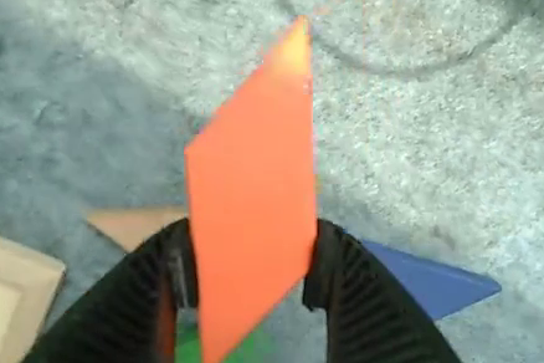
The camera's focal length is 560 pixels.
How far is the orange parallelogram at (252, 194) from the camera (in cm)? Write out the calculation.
True size ≈ 2.7 cm
Endpoints: (187, 197), (316, 192)
Size in pixels = √((316 - 187)² + (197 - 192)²) = 129 px
Distance from the camera = focal length × true size / size in pixels = 560 × 2.7 / 129 = 11.7 cm
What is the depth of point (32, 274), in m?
0.185
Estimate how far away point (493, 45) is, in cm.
18.9
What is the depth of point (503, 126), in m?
0.195
